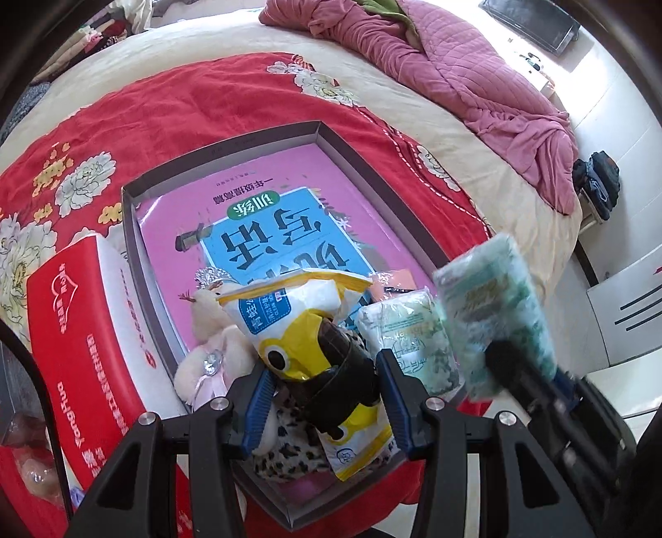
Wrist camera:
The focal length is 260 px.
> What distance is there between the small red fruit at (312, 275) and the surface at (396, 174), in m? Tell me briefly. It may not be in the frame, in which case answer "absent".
absent
> Depth check: which is nearer the camera, the surface at (486, 245) or the pink book at (265, 199)? Use a full sentence. It may not be in the frame, in which case answer "absent".
Of the surface at (486, 245) and the pink book at (265, 199), the lower depth value goes to the surface at (486, 245).
> Who's closer to the camera, the surface at (324, 207) or the cream plush toy? Use a full sentence. It may not be in the frame, in which case answer "absent".
Of the surface at (324, 207) and the cream plush toy, the lower depth value goes to the cream plush toy.
